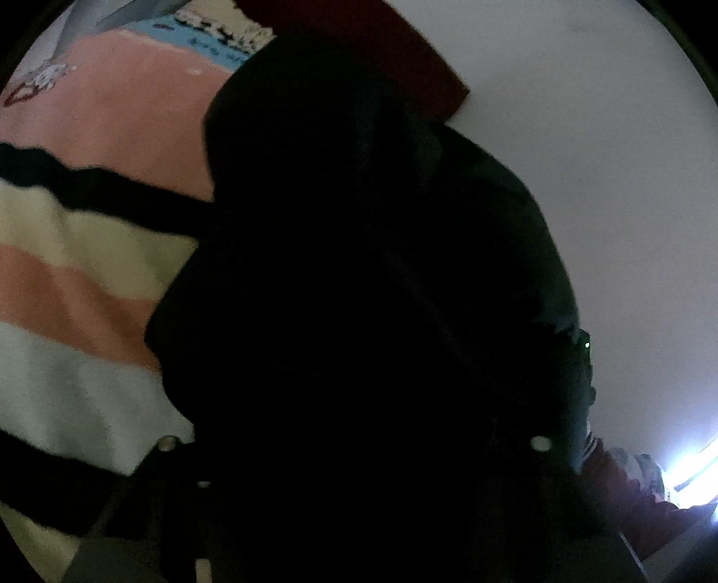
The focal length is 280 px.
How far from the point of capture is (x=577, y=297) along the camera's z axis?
0.813 metres

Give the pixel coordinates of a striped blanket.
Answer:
(67, 278)

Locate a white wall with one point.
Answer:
[584, 180]

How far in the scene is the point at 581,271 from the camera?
0.811 metres

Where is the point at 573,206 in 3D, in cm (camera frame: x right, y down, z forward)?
(92.8, -40.7, 84.1)

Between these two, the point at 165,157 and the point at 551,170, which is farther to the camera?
the point at 551,170

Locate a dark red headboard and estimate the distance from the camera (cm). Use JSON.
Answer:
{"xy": [404, 67], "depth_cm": 100.7}

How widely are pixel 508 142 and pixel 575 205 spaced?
50.9cm

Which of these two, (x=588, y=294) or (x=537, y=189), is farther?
(x=537, y=189)

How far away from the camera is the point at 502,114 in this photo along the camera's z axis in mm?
1103

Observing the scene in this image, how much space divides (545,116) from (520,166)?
0.357 metres

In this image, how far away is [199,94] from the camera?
24.9 centimetres

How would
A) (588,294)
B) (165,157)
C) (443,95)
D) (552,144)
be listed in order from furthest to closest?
(443,95)
(552,144)
(588,294)
(165,157)

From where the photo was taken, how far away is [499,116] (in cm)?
112.3

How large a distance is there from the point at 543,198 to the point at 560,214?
112 millimetres

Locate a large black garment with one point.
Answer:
[359,292]

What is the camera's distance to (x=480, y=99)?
1214 millimetres

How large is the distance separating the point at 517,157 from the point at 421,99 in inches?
24.06

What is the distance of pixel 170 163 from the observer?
0.168 meters

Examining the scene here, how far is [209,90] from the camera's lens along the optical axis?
27.2 centimetres

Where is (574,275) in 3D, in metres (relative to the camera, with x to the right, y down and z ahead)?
(0.872, -0.109, 0.834)
